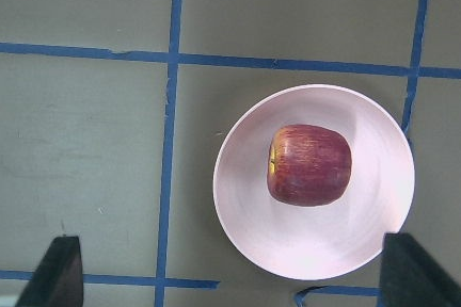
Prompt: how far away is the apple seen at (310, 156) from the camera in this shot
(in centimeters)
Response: ~42.7 cm

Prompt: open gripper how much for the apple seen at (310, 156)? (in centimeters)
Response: ~7.1 cm

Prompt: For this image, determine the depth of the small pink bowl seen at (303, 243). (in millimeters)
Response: ~513 mm

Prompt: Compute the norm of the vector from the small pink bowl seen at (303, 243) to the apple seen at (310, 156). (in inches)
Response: ~5.1 in

